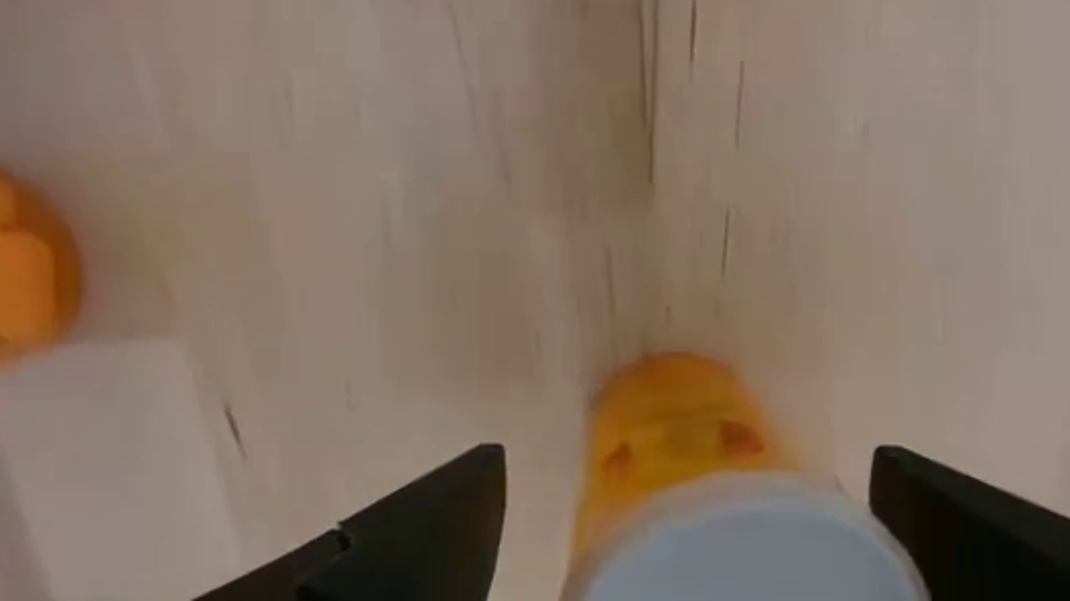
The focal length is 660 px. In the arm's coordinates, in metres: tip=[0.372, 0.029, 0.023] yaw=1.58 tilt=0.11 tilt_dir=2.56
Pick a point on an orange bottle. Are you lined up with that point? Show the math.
Orange bottle: at (731, 595)
Going straight down, the gripper lands at: (697, 471)
Gap right in the picture: about 0.000 m
Gap up in the picture: about -0.002 m
Picture right, in the arm's axes = (cos(yaw), sin(yaw)) = (cos(1.58), sin(1.58)) = (-0.009, 1.000)
Picture up, in the arm's axes = (-sin(yaw), cos(yaw)) = (-1.000, -0.009)
Move = gap right * picture right + gap up * picture up = 0.000 * (-0.009, 1.000) + (-0.002) * (-1.000, -0.009) = (0.002, 0.000) m
Goal = tip + move = (0.372, 0.029) + (0.002, 0.000) = (0.374, 0.029) m
Distance to move = sqrt(0.002^2 + 0.000^2) = 0.002 m
Lined up (within 0.02 m)? 0.002 < 0.02, so yes
